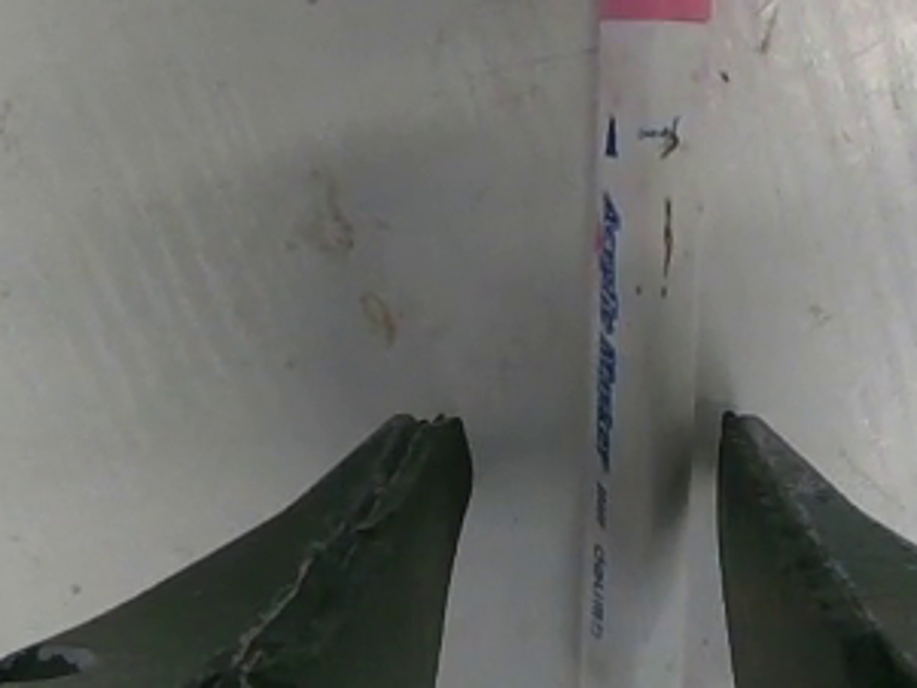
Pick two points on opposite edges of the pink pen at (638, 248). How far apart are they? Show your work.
Real size ≈ 1.2 cm
Edge pixels: (594, 247), (692, 250)
Size in pixels = √((692 − 594)² + (250 − 247)²) = 98 px
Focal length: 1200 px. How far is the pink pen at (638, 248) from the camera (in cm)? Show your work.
Depth = focal length × real size ÷ size in pixels = 1200 × 1.2 ÷ 98 = 14.7 cm
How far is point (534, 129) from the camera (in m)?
0.145
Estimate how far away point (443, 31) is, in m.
0.144
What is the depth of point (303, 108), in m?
0.146
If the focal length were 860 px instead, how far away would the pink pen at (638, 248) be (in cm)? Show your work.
Depth = focal length × real size ÷ size in pixels = 860 × 1.2 ÷ 98 = 10.5 cm
